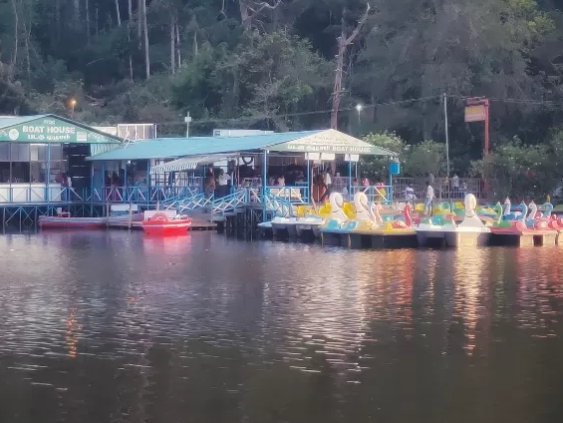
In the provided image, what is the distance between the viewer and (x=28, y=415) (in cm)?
1233

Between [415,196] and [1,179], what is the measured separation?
56.8ft

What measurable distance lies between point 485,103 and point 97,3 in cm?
3696

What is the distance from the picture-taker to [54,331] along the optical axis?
57.9 feet

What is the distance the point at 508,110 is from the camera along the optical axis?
50397 mm

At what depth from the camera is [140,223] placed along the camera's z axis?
40.8 m

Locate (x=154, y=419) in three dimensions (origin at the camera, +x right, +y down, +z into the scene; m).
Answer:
(-1.45, 2.37, 12.28)

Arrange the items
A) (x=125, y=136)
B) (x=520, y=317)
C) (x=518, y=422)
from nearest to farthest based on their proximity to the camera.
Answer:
(x=518, y=422) < (x=520, y=317) < (x=125, y=136)

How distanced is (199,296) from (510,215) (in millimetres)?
16960

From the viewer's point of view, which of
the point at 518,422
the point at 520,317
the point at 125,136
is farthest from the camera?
the point at 125,136

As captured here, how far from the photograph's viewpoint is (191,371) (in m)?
14.7

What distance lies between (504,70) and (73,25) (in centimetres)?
3128

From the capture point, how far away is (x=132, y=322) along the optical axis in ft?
61.1

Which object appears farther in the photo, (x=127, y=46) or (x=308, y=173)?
(x=127, y=46)

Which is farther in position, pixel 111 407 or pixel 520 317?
pixel 520 317

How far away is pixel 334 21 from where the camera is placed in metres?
62.9

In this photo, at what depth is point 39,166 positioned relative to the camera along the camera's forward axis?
45.2 metres

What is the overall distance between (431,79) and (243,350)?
34.5 metres

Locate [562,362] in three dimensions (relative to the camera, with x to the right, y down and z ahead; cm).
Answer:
(399, 214, 1569)

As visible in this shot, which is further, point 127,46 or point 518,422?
point 127,46

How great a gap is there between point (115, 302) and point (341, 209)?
15384 millimetres

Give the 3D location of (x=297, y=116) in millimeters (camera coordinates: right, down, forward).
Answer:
(822, -4903, 54740)

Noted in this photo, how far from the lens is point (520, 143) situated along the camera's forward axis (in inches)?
1951
